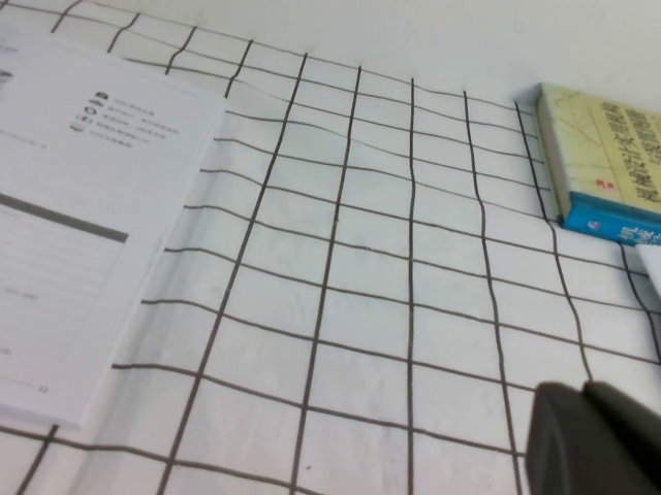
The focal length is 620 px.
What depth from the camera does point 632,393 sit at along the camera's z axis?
0.325 m

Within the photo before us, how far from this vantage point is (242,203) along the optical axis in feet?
1.202

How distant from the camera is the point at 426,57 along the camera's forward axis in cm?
53.3

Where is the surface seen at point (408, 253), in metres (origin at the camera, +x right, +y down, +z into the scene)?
(0.047, -0.005, 0.367)

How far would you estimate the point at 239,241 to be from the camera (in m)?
0.340

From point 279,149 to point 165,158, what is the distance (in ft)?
0.255

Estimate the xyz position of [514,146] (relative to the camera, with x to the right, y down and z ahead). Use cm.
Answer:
(14.6, -9.0, 49.4)

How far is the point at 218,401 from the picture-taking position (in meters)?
0.263

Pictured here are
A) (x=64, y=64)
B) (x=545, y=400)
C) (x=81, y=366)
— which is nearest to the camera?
(x=545, y=400)

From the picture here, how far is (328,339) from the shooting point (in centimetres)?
30.3

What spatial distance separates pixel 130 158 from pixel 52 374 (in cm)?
15.6

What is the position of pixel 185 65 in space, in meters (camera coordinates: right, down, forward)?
(-0.108, -0.148, 0.475)

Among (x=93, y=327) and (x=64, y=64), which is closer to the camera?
(x=93, y=327)

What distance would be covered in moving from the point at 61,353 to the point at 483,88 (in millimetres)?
422

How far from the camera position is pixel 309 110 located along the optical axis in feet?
1.532

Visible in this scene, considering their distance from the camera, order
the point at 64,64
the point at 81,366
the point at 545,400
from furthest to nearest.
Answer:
the point at 64,64
the point at 81,366
the point at 545,400

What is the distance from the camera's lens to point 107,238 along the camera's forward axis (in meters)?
0.317

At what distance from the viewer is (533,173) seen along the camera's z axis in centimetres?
46.9

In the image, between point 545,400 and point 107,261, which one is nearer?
point 545,400

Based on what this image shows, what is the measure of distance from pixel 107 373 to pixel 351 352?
0.361 ft

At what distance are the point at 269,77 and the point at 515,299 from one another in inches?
10.31

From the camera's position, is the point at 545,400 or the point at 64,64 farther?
the point at 64,64
